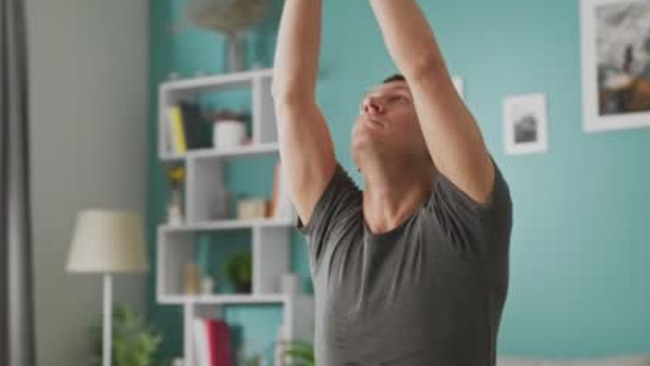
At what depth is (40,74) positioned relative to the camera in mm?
4954

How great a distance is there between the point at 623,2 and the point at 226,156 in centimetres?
192

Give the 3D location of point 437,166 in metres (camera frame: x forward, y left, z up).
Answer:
(1.08, -0.11, 0.02)

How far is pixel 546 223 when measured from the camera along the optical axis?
4187 mm

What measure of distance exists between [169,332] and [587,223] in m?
2.17

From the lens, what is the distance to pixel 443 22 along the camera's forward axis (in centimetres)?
452

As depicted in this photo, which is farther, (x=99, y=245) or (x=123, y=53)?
(x=123, y=53)

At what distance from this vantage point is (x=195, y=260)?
5.19 m

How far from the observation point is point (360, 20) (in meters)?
4.74

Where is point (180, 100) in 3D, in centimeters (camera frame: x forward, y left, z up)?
(519, 70, 40)

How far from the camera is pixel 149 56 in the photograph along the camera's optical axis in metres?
5.52

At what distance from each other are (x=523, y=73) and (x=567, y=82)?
19 centimetres

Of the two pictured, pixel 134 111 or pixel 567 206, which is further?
pixel 134 111

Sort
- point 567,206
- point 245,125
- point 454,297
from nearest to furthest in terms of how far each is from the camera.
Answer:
point 454,297, point 567,206, point 245,125

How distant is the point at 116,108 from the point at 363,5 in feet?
4.62

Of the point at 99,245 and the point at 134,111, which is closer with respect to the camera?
the point at 99,245

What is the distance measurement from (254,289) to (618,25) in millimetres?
1895

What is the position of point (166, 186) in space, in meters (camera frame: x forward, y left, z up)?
(5.36, 0.79, -0.02)

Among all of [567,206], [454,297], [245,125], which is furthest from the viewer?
[245,125]

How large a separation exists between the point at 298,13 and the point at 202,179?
3900mm

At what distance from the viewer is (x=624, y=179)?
4040 mm

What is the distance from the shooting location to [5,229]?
4.40m

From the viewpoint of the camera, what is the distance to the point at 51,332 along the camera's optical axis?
4.88m
